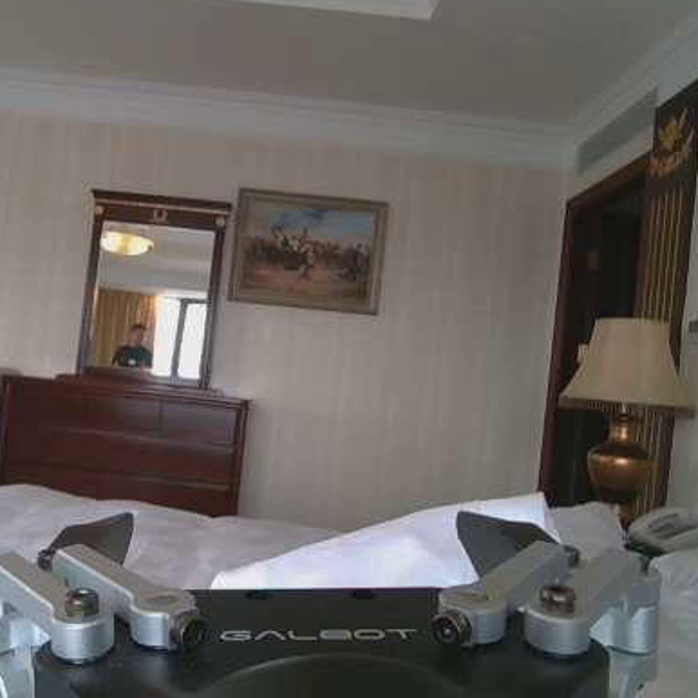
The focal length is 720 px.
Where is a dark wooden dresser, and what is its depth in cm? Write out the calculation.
Position in the image: (84, 436)
Edges: (0, 425), (240, 457)
Size in the image = √((240 − 0)² + (457 − 425)²) = 242 px
True size ≈ 111.4 cm
Distance = focal length × true size / size in the image = 720 × 111.4 / 242 = 331.4 cm
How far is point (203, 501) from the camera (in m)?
3.26
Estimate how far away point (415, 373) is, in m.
3.71
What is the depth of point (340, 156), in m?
3.75
